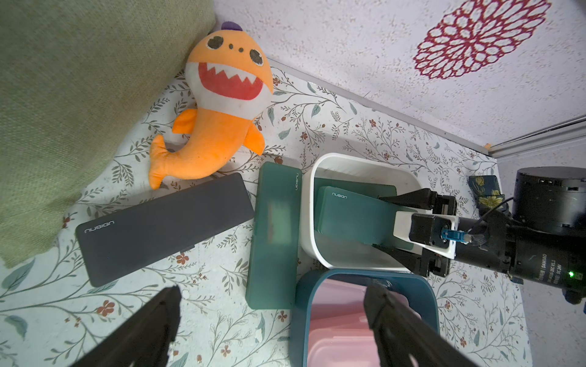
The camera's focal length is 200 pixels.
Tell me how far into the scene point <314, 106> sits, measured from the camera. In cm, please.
39.8
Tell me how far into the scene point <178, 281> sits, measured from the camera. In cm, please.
26.5
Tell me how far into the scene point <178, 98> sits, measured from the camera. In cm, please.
30.9
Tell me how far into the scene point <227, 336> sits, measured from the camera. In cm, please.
27.1
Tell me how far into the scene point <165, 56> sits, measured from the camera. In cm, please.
23.6
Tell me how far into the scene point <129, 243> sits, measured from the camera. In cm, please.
23.6
